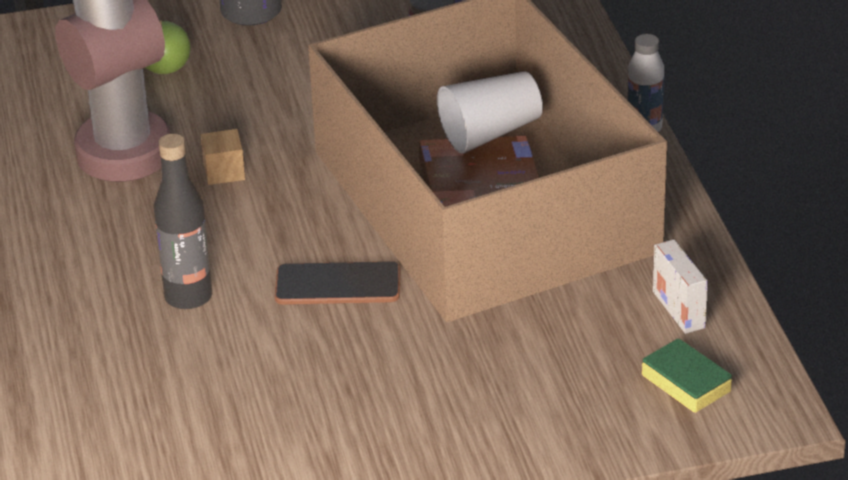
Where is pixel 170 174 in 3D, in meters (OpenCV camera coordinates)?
(-0.300, -0.078, 3.010)

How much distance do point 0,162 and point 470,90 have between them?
0.639m

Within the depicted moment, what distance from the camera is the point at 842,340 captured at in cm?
447.7

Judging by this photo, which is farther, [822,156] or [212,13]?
[822,156]

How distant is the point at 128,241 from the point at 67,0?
7.591 ft

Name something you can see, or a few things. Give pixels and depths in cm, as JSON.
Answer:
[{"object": "bottle", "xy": [181, 230], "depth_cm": 304.2}, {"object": "phone", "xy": [337, 282], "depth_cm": 313.5}]

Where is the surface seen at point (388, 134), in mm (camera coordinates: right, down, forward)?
(-47, -141, 3392)

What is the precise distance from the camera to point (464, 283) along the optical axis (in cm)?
305.7

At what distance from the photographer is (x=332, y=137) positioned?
10.777ft

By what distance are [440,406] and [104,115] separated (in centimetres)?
65.5

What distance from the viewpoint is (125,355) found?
304.9cm

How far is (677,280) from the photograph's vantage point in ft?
9.940

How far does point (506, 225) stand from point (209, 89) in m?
0.635

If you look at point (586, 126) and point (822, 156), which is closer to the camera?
point (586, 126)

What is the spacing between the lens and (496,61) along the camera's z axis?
3.414 m

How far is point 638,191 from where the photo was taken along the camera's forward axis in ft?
10.169

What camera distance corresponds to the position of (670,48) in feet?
17.166

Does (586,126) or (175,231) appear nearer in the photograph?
(175,231)
